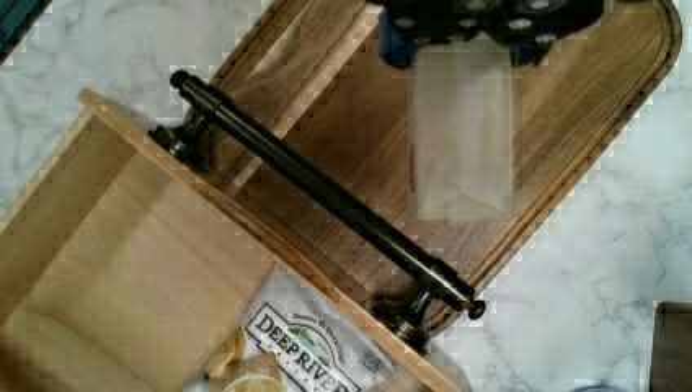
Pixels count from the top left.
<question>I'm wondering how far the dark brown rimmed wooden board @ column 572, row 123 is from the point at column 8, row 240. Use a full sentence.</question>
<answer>The distance from the point at column 8, row 240 to the dark brown rimmed wooden board @ column 572, row 123 is 47.3 cm.</answer>
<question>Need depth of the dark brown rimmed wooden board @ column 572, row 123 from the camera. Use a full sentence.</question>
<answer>The range from the camera to the dark brown rimmed wooden board @ column 572, row 123 is 43.6 cm.</answer>
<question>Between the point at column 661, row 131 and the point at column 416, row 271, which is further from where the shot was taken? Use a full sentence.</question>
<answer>Comparing the point at column 661, row 131 and the point at column 416, row 271, the more distant object is the point at column 661, row 131.</answer>
